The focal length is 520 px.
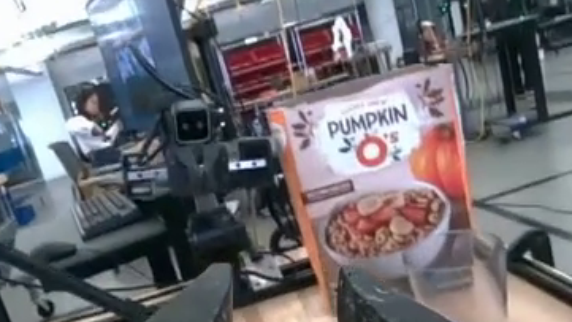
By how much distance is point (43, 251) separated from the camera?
46.18 inches

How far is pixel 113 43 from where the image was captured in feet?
5.769

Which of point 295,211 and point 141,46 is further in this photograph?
point 141,46

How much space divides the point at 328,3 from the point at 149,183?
5.061 metres

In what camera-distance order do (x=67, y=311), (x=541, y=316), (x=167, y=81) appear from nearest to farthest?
(x=541, y=316)
(x=67, y=311)
(x=167, y=81)

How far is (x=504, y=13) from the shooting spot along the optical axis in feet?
18.548

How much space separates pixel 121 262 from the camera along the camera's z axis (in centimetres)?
123.4

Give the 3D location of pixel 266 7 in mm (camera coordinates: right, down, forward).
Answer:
(-209, -1533, 5259)

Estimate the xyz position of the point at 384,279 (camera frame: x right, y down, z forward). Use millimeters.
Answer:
(135, 167, 719)

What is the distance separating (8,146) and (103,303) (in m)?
4.716

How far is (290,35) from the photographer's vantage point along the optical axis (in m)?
5.309

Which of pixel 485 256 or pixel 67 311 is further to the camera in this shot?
pixel 67 311

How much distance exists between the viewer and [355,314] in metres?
0.098

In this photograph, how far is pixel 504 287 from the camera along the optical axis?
0.486 m

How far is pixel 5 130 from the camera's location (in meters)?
4.803

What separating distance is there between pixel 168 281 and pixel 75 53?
4.320 meters

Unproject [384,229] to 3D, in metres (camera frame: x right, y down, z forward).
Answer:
(0.131, 0.094, 0.706)

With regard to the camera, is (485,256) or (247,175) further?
(247,175)

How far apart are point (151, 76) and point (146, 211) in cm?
42.5

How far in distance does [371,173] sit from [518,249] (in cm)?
24.2

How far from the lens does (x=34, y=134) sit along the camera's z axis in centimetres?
486.4

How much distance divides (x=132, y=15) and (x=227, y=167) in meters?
1.074

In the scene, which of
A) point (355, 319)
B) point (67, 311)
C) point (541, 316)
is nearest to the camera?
point (355, 319)
